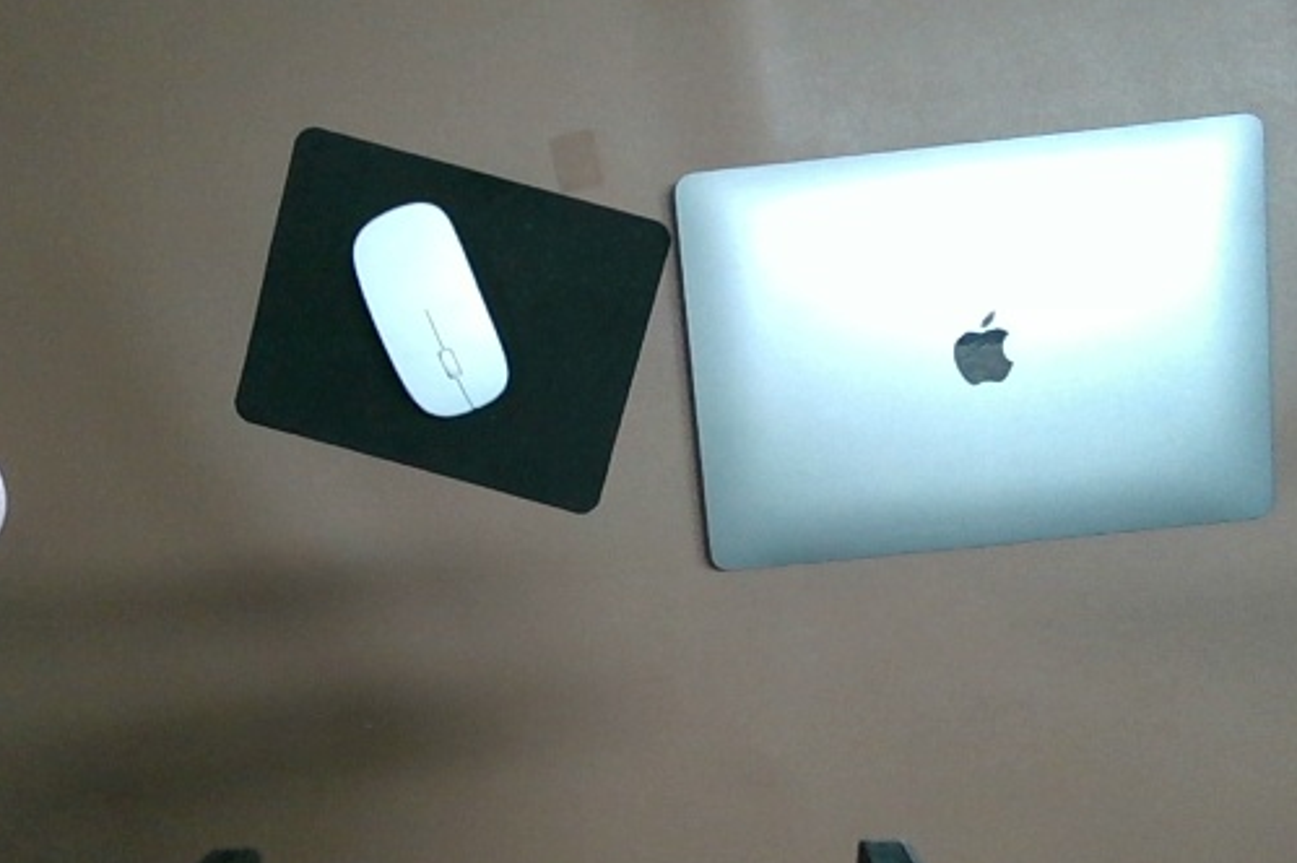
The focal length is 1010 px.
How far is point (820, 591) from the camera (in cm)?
55.3
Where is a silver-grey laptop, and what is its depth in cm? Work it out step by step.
Location: (988, 344)
Edges: (693, 371), (1268, 314)
Span in the image = sqrt((1268 - 693)^2 + (371 - 314)^2) = 578 px
Real span ≈ 30.0 cm
Distance = focal length * real span / span in the image = 1010 * 30.0 / 578 = 52.4 cm
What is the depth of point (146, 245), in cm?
54.2
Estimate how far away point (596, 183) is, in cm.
52.9
